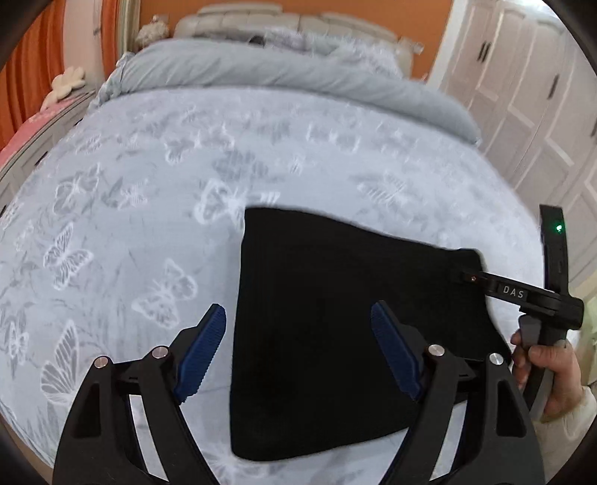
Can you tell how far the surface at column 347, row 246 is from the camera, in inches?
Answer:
roughly 9.5 in
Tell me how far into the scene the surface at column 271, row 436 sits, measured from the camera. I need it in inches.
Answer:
roughly 4.8 in
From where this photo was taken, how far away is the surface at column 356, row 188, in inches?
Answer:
roughly 14.7 in
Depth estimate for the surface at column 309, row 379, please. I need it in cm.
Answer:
roughly 15.8 cm
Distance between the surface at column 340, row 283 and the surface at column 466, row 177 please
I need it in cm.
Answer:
roughly 61.2 cm
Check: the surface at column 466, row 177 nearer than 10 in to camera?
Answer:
no
